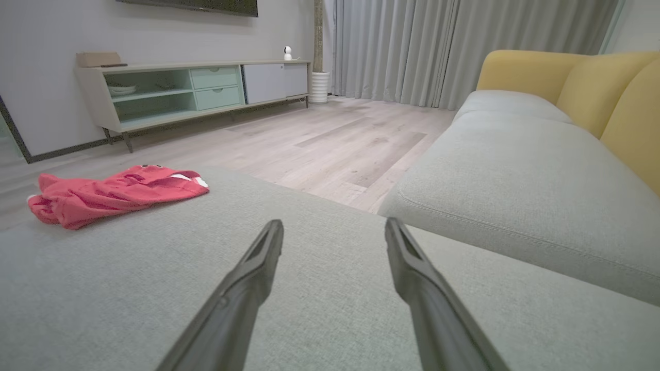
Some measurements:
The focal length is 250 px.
The z-distance from the camera to the garment at <114, 192> is 0.35 metres.
Relative to the camera, the spot at pixel <442, 47> is deeper than the spot at pixel <355, 245> by 2.64 metres.
The depth of the spot at pixel <151, 60> is 1.83 metres.
The distance separating the garment at <114, 192> and the spot at pixel <442, 47> is roughly 3.58 metres.
The camera is separated from the spot at pixel <579, 138> by 0.84 metres.
Relative to the camera, the spot at pixel <399, 69> is deeper than the spot at pixel <205, 81> by 1.41 metres.
